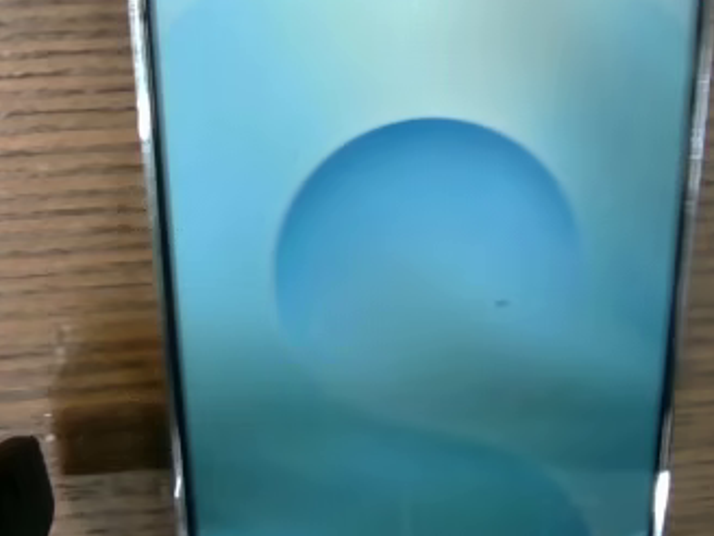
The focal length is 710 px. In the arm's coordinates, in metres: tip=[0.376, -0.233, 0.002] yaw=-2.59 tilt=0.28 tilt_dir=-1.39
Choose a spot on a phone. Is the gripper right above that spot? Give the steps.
Phone: at (423, 64)
Spot straight below the gripper: (387, 460)
Error right in the image: about 0.003 m
Error up in the image: about 0.055 m
Image right, in the arm's axes = (cos(yaw), sin(yaw)) = (cos(-2.59), sin(-2.59)) = (-0.852, -0.524)
Image up, in the arm's axes = (-sin(yaw), cos(yaw)) = (0.524, -0.852)
Move = error right * image right + error up * image up = 0.003 * (-0.852, -0.524) + 0.055 * (0.524, -0.852) = (0.026, -0.048) m
New position = tip + move = (0.376, -0.233) + (0.026, -0.048) = (0.402, -0.281) m
Distance to move = sqrt(0.026^2 + (-0.048)^2) = 0.055 m
Lined up (within 0.02 m)? 0.055 >= 0.02, so no
